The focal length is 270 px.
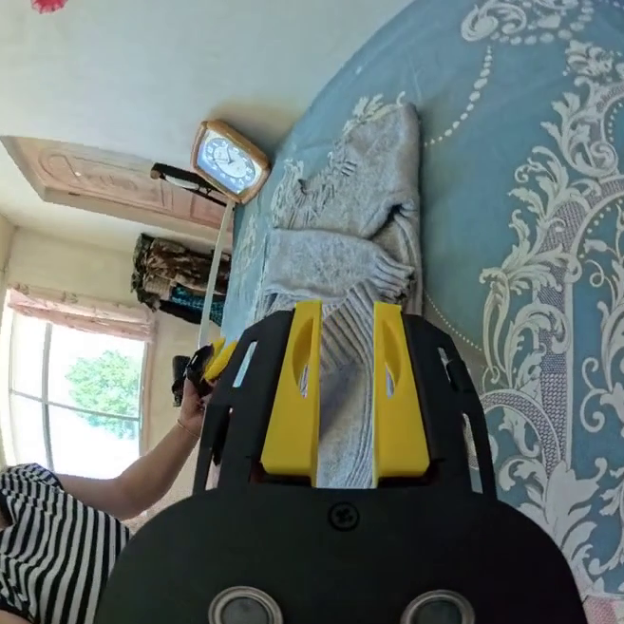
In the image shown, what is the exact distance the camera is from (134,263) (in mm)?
2174

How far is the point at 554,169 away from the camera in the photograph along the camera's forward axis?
5.33 inches

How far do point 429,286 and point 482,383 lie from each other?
0.108 meters

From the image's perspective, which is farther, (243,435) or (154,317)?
(154,317)

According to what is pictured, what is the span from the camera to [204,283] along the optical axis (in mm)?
2235

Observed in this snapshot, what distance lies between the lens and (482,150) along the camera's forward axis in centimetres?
20.1

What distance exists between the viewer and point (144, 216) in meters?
1.900

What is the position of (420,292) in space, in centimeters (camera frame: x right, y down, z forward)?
(10.5, -2.0, 24.4)

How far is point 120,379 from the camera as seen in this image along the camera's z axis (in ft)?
8.911

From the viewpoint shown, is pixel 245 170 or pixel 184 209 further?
pixel 184 209

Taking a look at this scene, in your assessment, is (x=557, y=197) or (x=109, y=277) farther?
(x=109, y=277)

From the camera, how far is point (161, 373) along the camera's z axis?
9.350 ft

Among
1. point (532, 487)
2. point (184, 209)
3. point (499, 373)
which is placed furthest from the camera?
point (184, 209)

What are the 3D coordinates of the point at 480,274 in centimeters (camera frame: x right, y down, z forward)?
(14.2, -3.2, 19.6)

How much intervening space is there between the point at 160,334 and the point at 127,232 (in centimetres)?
121.1

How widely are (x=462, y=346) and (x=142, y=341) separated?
3353 millimetres

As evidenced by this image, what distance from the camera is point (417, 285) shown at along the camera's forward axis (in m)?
0.246

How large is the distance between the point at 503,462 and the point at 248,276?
89.1 cm

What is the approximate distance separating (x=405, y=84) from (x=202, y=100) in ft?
2.542

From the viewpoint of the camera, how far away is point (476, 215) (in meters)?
0.205

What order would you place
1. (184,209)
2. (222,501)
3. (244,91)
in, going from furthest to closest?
(184,209)
(244,91)
(222,501)

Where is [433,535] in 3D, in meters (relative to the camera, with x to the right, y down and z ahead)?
(0.023, 0.045, 0.038)

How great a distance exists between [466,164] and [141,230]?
256.7cm
